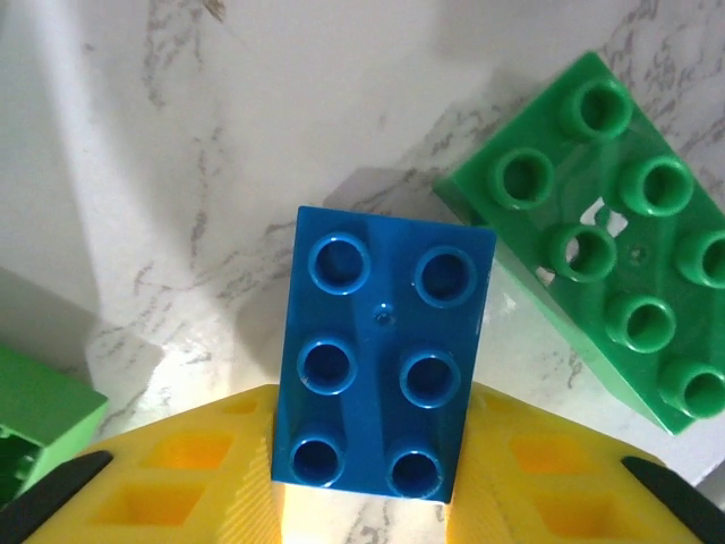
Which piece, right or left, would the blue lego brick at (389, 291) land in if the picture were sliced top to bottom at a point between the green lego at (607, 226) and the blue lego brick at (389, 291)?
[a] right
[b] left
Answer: b
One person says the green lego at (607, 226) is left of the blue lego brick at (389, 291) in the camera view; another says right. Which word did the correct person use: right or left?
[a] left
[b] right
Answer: b
